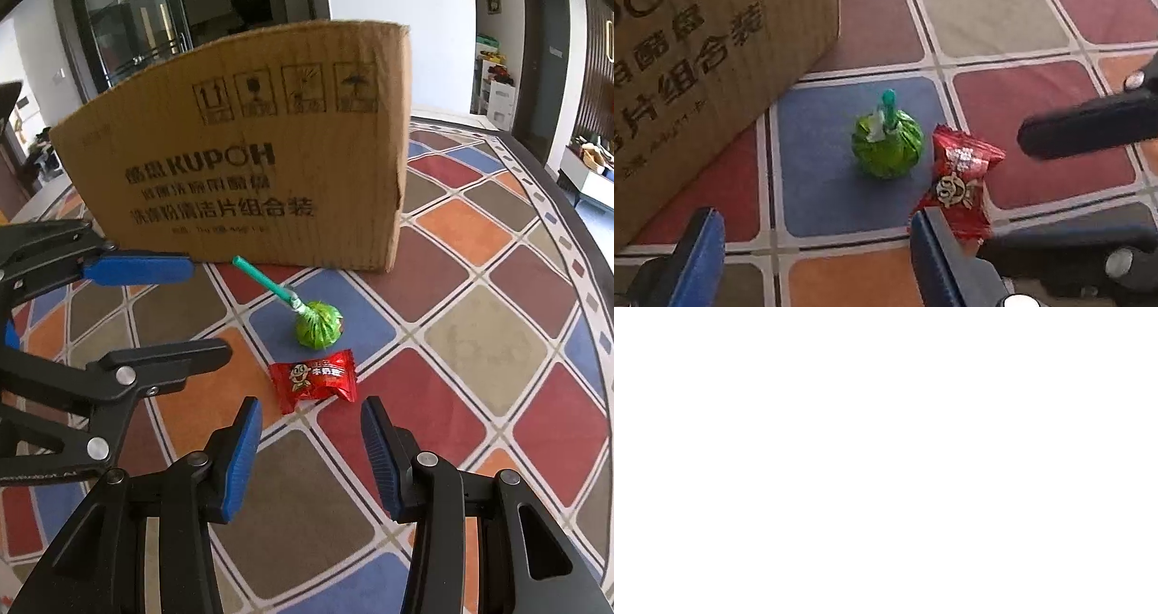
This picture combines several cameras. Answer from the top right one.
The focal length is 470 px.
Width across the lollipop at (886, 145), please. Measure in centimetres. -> 2.6
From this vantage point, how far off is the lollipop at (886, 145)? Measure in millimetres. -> 157
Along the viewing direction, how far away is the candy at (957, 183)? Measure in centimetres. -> 15.3
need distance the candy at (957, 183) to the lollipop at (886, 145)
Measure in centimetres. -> 2.8
